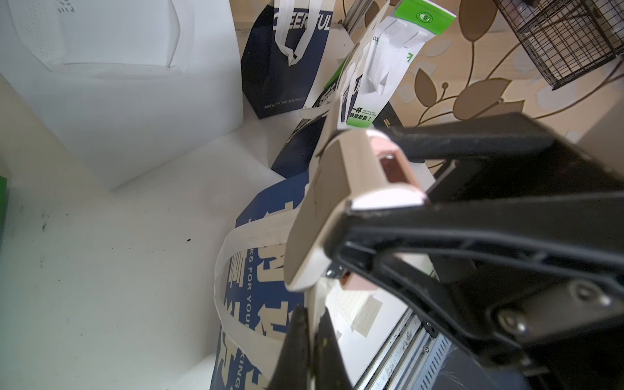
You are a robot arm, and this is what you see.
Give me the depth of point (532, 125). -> 8 cm from the camera.
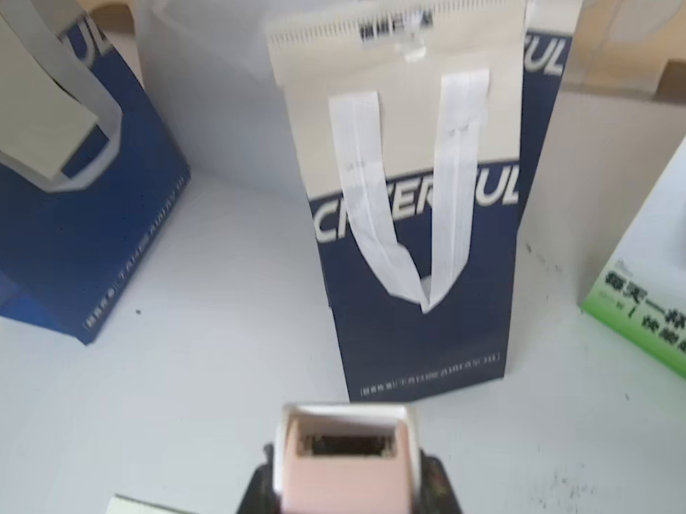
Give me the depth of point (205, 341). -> 43 cm from the camera.
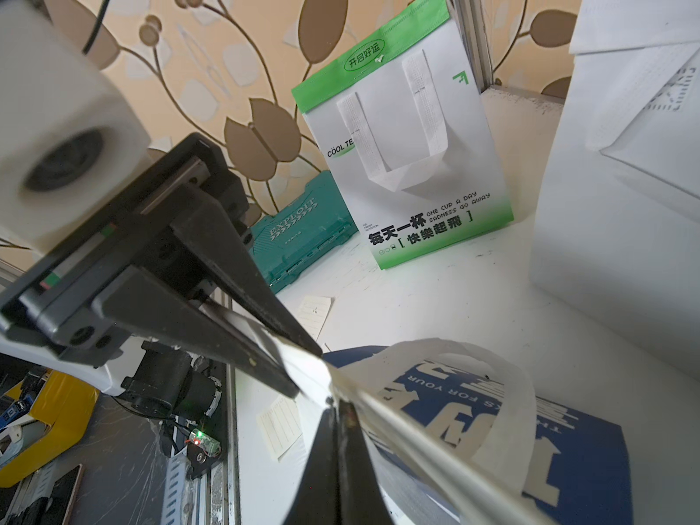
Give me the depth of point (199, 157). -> 15 cm from the camera.
